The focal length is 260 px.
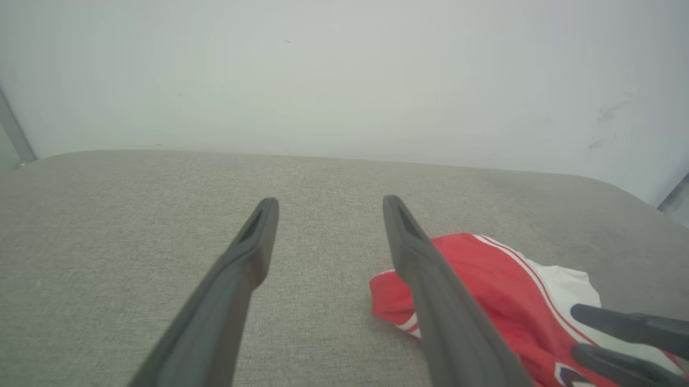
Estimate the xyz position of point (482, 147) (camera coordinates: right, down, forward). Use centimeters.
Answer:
(35.4, -9.7, 65.9)

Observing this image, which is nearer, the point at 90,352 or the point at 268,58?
the point at 90,352

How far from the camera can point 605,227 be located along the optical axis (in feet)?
1.18

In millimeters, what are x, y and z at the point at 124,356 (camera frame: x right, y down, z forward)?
(-142, 112, 165)

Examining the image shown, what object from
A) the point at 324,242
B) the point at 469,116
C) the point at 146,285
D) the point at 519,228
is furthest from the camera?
the point at 469,116

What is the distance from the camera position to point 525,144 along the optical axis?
0.67m

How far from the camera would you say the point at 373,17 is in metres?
0.48

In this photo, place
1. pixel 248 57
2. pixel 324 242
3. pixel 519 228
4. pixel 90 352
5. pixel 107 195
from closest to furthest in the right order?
pixel 90 352
pixel 324 242
pixel 107 195
pixel 519 228
pixel 248 57

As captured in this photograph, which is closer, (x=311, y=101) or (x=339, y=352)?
(x=339, y=352)

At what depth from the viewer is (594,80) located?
60.0 cm

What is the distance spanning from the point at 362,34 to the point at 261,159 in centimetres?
30.7

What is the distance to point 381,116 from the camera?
1.923ft

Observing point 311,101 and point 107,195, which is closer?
point 107,195

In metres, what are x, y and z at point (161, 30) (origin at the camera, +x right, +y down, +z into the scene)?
(-0.322, -0.277, 0.458)

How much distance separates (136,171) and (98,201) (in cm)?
7.2

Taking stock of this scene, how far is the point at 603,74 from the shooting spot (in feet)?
1.96

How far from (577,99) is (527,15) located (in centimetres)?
26.8

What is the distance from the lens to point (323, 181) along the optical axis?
367 millimetres

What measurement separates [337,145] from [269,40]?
250 mm

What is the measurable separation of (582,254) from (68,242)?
0.54 meters

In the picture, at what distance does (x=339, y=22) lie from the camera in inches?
18.98

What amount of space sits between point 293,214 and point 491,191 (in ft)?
1.00

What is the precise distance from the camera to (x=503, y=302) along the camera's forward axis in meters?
0.18
